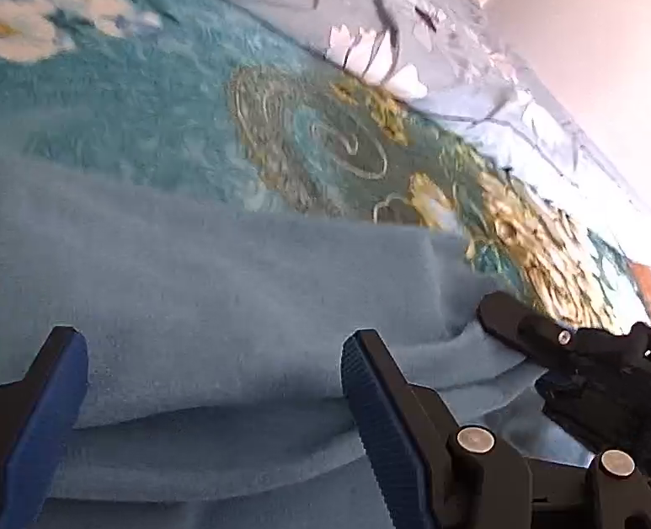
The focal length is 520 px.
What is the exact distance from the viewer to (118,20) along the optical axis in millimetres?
306

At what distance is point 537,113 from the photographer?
68.3 cm

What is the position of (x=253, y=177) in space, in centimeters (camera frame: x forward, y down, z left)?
(29.9, -5.1, 4.2)

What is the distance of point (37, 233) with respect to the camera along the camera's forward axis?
0.162 m

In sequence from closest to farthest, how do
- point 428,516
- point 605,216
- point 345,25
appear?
point 428,516 < point 345,25 < point 605,216

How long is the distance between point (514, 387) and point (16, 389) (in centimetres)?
20.5

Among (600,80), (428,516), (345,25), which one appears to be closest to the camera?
(428,516)

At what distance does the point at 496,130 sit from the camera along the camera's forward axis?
581 mm

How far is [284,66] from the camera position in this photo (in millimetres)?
412

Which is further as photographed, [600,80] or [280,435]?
[600,80]

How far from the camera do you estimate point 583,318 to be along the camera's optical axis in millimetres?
536

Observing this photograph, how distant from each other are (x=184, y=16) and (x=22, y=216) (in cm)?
26.8

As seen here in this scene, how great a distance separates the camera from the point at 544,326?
0.205 m

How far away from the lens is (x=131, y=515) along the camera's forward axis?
14.7cm

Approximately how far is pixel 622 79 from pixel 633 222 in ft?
6.058

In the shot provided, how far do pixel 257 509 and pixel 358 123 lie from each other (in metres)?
0.338

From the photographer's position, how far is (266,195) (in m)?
0.298

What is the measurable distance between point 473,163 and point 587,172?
0.269m

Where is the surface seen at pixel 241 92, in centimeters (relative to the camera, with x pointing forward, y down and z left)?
(34.6, -12.1, 5.7)

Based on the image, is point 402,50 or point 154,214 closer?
point 154,214

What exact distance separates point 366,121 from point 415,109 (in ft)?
0.382

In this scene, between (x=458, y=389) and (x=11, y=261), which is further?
(x=458, y=389)

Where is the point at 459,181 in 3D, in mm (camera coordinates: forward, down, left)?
(507, -79, -137)
